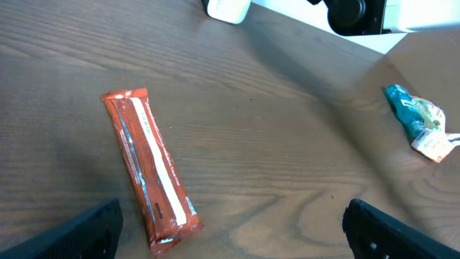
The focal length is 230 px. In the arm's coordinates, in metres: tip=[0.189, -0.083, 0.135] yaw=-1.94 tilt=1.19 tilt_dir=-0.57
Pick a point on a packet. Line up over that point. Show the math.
Packet: at (173, 222)
Where the gripper would land: below the image
Error right in the image ≈ 0.007 m
Error up in the image ≈ 0.034 m
Image right, in the arm's axes = (cos(yaw), sin(yaw)) = (cos(-1.94), sin(-1.94)) = (-0.361, -0.933)
Image up, in the arm's axes = (-sin(yaw), cos(yaw)) = (0.933, -0.361)
Move = error right · image right + error up · image up = 0.007 · (-0.361, -0.933) + 0.034 · (0.933, -0.361) = (0.029, -0.019) m
Target = tip + move = (0.189, -0.083) + (0.029, -0.019) = (0.218, -0.102) m
Distance to move = √(0.029² + (-0.019)²) = 0.035 m
Lined up before moving (within 0.02 m)? 0.035 ≥ 0.02, so no
